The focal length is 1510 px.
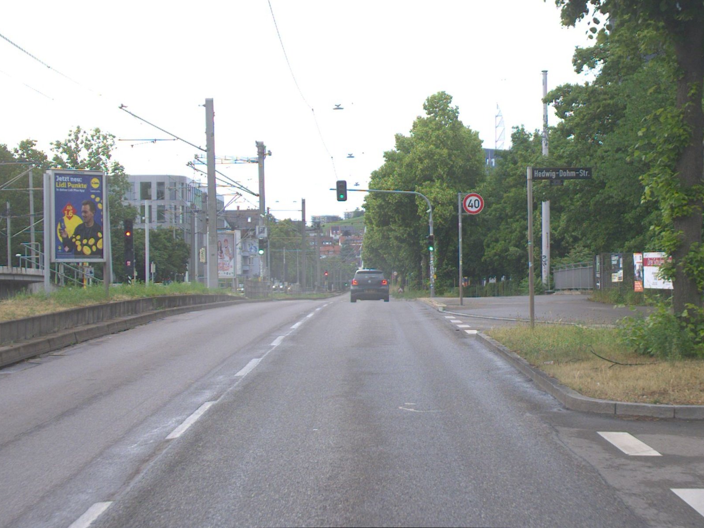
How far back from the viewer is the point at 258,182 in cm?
7718

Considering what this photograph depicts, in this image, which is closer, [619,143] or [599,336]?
[599,336]

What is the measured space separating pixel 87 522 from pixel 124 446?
10.8 feet

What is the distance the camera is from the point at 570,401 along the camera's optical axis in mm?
14422

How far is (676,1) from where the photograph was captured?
16507mm

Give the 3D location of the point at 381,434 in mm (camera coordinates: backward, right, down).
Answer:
(-11808, 229, 1329)

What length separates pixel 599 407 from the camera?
13.4 metres

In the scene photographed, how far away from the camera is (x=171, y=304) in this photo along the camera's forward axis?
119 ft

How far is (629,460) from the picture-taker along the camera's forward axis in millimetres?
10389

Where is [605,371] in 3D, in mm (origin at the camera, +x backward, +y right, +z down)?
(-16084, 2705, 1140)

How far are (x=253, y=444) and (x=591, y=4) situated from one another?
8.32 m

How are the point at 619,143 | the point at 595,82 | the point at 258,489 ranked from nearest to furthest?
1. the point at 258,489
2. the point at 619,143
3. the point at 595,82

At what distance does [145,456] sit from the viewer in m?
10.7

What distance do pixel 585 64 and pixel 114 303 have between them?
2568 centimetres

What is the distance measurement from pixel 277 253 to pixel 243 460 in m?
67.0

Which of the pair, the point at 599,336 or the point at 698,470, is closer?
the point at 698,470

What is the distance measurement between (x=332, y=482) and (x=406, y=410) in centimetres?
425

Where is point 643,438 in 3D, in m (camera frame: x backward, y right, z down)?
(-11.68, 2.27, 1.35)

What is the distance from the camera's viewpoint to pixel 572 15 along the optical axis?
57.5 ft

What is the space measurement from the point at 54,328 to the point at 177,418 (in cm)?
1110

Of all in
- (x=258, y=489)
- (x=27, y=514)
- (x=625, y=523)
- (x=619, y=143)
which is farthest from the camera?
(x=619, y=143)

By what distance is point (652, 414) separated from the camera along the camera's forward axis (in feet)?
42.7

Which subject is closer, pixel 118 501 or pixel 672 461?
pixel 118 501
